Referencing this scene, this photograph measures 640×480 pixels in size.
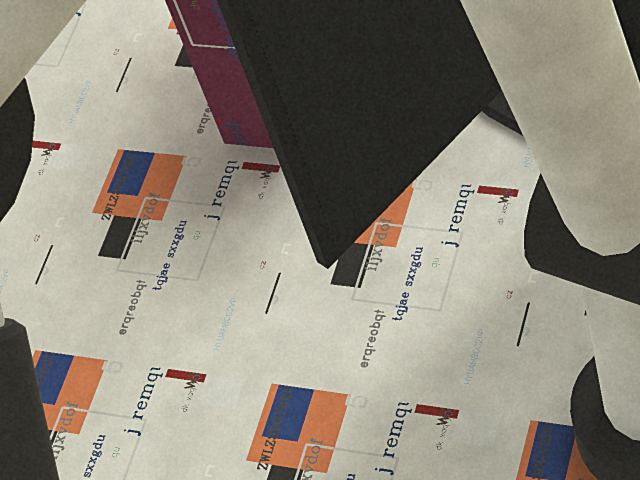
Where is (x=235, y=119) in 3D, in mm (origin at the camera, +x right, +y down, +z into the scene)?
(-53, -76, 1189)

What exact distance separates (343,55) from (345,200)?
94 millimetres

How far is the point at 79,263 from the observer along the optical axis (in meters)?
1.185

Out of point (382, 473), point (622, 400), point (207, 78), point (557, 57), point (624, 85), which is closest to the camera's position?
point (557, 57)

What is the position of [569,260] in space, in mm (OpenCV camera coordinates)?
(114, 9, 862)

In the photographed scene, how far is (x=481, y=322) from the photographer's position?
1096 millimetres

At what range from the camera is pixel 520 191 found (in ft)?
3.754

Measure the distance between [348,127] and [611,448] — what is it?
220 mm

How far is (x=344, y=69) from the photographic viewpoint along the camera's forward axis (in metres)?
0.925

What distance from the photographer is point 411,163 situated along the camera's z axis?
39.88 inches

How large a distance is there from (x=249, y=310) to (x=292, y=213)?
7.3 centimetres

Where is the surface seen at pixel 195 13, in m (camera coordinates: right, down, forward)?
(-0.073, -0.133, 1.108)

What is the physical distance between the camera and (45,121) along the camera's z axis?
126.1cm

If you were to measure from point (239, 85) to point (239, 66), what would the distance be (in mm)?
19

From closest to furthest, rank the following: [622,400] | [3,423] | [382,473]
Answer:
[3,423] → [622,400] → [382,473]

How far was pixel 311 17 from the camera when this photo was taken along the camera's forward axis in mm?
884

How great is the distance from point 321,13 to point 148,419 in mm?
321

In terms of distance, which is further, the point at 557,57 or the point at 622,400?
the point at 622,400

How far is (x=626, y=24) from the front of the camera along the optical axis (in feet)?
3.779

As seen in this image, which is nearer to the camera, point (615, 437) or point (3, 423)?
point (3, 423)

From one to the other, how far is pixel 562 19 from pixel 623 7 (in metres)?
0.483

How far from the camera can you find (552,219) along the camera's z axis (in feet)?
2.812

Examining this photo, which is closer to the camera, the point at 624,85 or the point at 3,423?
the point at 3,423
